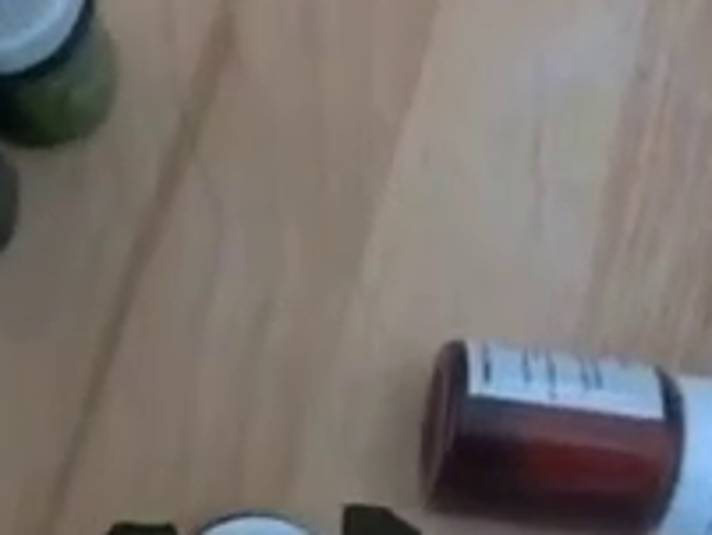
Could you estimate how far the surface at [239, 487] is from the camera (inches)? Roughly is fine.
approximately 5 inches
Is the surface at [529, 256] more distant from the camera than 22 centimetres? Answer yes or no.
no
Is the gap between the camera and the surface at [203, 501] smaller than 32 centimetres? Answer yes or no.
yes
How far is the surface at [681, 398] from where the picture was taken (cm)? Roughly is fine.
approximately 12 centimetres
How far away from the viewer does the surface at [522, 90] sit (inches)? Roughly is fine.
approximately 6 inches
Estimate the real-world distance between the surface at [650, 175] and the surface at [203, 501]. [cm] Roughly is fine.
approximately 6 centimetres
